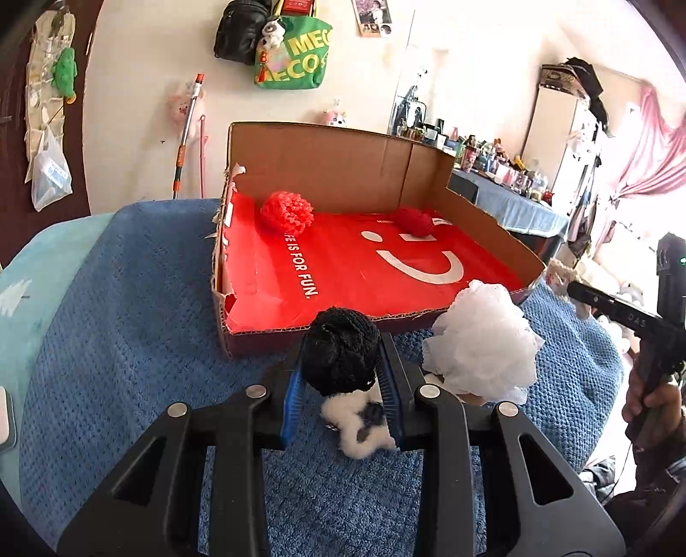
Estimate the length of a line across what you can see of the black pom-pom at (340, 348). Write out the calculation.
Real size ~ 3.7 cm
Edge pixels: (334, 394), (346, 309)
Size in the image = sqrt((346 - 334)**2 + (394 - 309)**2) = 86 px
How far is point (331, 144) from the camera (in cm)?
35.2
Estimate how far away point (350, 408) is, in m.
0.154
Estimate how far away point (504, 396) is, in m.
0.145
